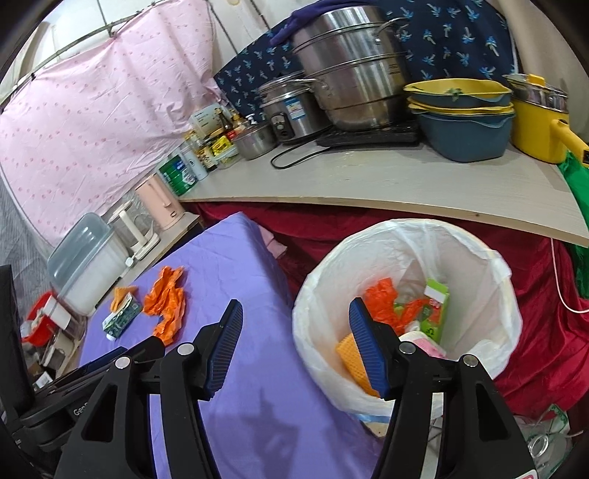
- distance from camera to pixel (399,177)?
A) 364 mm
B) 180 mm
- A)
- how far pixel (413,324) from pixel (485,261)
A) 165 mm
B) 98 mm
- A)
- camera to pixel (318,76) distance pls
A) 44 mm
B) 423 mm
C) 198 mm
D) 93 mm
- B)
- Which is at a greater distance from the camera, pixel (226,231) or pixel (413,324)?
A) pixel (413,324)
B) pixel (226,231)
- B)
- How far is pixel (226,231) to pixel (399,177)?
A) 192 mm
B) 415 mm
- B)
- how far is it pixel (318,76) to pixel (490,223)
A) 259 mm
B) 467 mm
C) 1522 mm
D) 843 mm
- B)
- I want to know how far pixel (485,261) is from the camera.
A) 110 mm
B) 201 mm
- B)
- Which is more close to camera, pixel (490,223) or pixel (371,310)?
A) pixel (490,223)
B) pixel (371,310)
- A)
